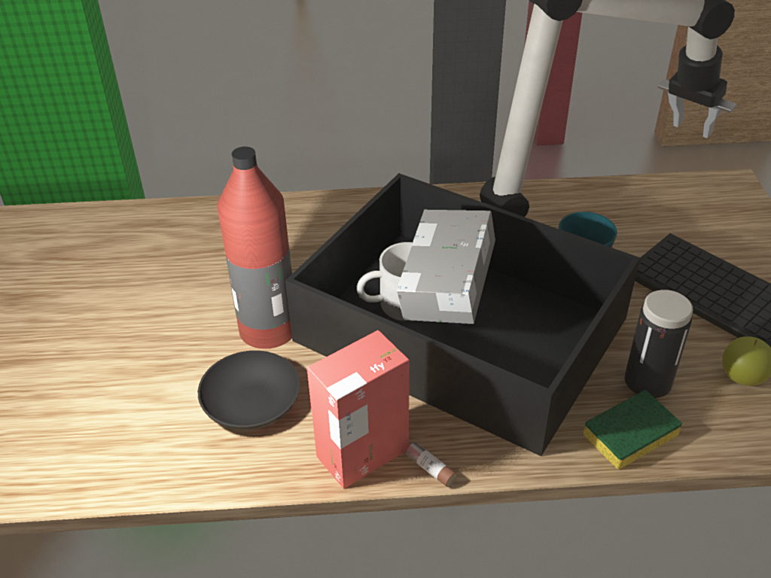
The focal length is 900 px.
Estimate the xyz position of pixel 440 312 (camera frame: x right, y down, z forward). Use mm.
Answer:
(73, 32, 1212)

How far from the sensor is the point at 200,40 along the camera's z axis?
4.05 m

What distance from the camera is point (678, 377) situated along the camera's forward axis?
126.4cm

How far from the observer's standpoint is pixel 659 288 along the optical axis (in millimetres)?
1381

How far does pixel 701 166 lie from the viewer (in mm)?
3268

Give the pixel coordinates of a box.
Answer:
(360, 407)

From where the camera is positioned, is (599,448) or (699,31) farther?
(699,31)

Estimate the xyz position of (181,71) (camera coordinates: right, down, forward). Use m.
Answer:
(-0.870, -0.924, 3.835)

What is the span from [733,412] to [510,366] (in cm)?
30.4

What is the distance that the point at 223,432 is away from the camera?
1202 mm

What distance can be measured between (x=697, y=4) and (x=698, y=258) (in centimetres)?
38.8

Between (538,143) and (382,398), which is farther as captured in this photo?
(538,143)

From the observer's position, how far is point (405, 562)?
210.2 cm

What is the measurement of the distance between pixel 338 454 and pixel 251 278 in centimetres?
28.1

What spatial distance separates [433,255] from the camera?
1.24 meters

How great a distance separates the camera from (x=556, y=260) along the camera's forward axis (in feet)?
4.43

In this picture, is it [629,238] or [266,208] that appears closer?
[266,208]

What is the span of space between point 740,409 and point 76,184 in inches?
69.03
